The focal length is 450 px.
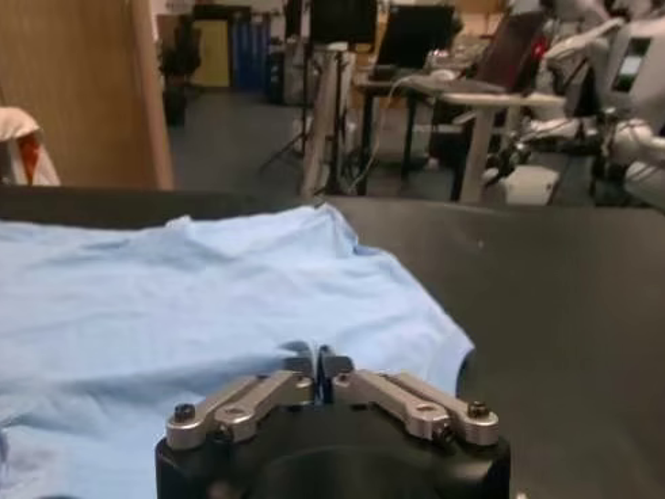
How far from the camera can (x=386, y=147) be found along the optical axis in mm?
3980

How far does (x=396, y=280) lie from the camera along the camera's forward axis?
366 millimetres

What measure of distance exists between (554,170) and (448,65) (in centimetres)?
94.9

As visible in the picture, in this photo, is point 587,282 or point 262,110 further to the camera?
point 262,110

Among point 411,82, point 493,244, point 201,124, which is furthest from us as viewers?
point 201,124

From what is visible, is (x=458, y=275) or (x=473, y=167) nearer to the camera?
(x=458, y=275)

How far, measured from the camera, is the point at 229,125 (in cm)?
466.0

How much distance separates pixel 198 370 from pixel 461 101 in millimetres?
1320

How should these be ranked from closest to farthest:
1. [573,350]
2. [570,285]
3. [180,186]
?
[573,350] → [570,285] → [180,186]

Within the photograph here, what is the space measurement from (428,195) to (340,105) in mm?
1115

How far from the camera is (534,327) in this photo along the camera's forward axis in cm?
33.0

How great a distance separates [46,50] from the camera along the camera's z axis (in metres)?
1.541

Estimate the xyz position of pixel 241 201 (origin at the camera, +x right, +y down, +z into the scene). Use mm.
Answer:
(-108, -56, 519)

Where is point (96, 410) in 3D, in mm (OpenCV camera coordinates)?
(-135, 92, 241)

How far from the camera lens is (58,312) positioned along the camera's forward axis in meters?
0.306

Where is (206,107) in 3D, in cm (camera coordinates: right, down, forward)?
(-160.5, -179.3, 556.0)

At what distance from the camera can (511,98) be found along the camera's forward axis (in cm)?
137.9

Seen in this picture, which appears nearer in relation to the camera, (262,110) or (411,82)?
(411,82)

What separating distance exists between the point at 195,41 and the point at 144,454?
6.607 m

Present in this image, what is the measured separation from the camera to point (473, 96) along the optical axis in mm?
1400

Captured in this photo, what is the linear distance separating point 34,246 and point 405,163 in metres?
3.209

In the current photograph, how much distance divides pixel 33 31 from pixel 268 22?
477.5 cm

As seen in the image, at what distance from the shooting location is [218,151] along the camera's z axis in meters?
3.812
